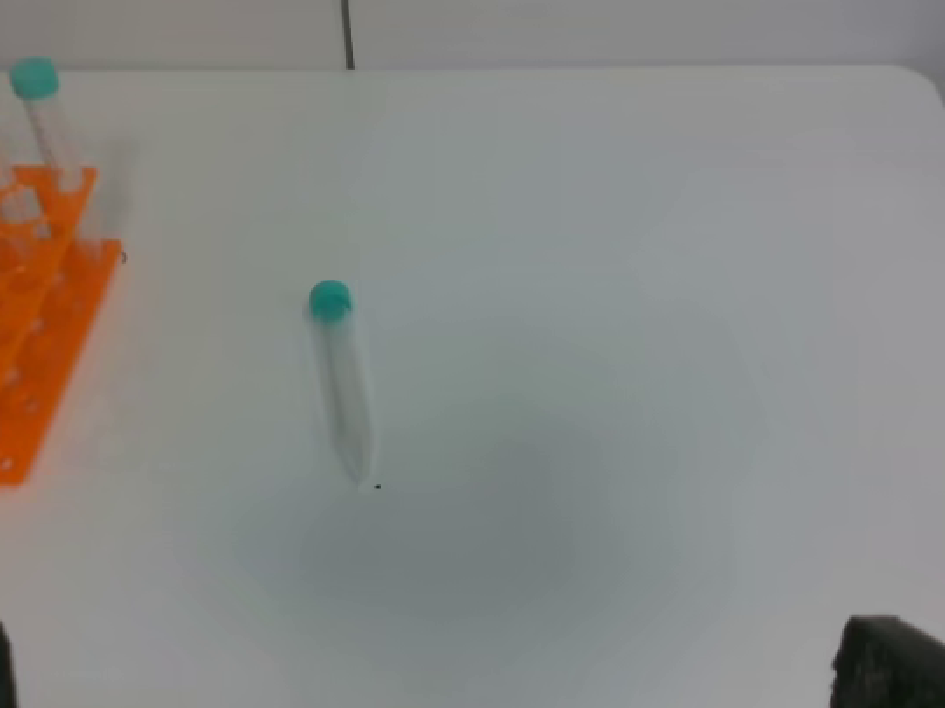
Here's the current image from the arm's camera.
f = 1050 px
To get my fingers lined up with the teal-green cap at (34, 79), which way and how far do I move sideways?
Maybe 16.2cm to the left.
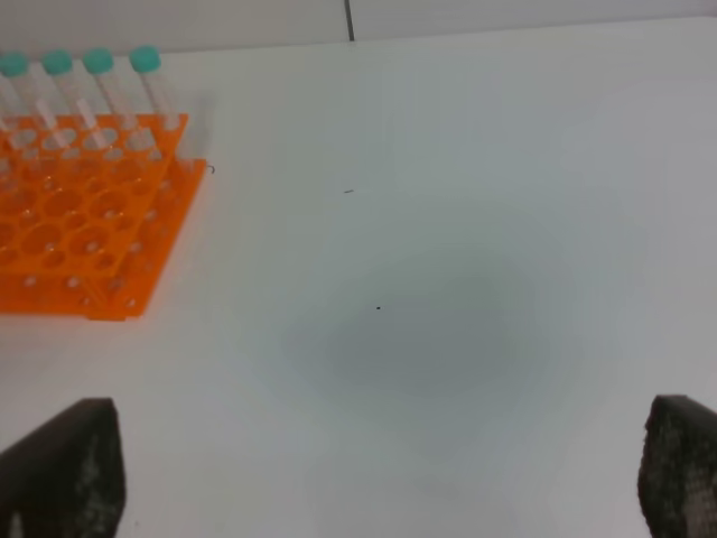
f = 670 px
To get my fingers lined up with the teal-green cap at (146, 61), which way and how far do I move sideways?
Maybe 15.5cm to the left.
